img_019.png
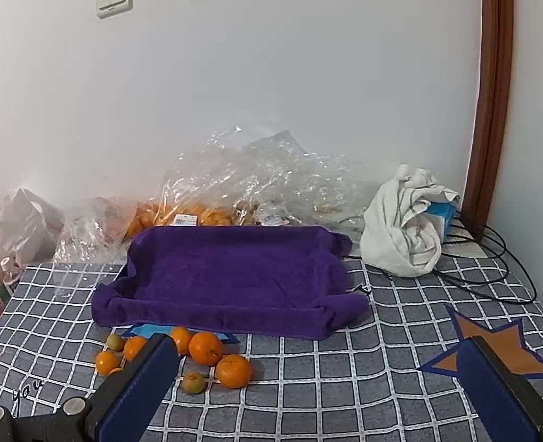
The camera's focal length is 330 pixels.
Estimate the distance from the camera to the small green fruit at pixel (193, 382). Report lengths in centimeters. Approx. 33 centimetres
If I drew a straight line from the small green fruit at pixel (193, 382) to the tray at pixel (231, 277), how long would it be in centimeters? Approx. 21 centimetres
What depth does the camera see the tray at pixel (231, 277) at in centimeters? Approx. 52 centimetres
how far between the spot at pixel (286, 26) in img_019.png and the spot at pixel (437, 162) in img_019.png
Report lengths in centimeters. Approx. 44 centimetres
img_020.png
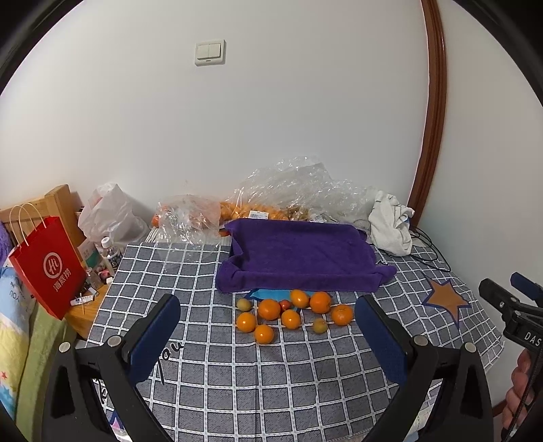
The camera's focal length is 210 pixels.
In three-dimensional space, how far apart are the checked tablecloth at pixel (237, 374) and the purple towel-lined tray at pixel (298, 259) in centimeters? Approx. 30 centimetres
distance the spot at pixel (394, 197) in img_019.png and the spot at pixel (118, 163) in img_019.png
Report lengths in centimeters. Approx. 61 centimetres
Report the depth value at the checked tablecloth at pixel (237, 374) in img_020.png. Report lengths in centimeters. Approx. 26 centimetres
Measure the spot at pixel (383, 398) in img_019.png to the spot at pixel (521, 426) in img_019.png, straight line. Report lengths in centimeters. Approx. 29 centimetres
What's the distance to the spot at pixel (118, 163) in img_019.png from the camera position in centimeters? Approx. 71 centimetres
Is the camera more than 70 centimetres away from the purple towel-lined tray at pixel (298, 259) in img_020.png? Nope
